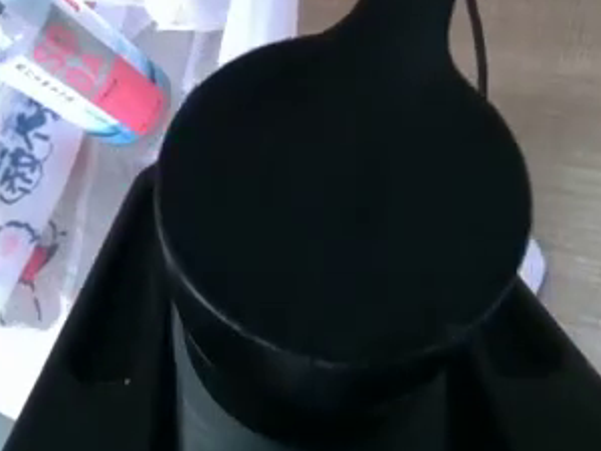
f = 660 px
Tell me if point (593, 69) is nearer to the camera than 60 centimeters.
yes
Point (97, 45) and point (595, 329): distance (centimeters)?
around 27.6 centimeters
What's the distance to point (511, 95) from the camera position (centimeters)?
around 35.8 centimeters
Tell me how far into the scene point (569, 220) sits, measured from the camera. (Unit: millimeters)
around 329 millimeters
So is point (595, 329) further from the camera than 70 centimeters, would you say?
no
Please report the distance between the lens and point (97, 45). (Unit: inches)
around 13.0 inches
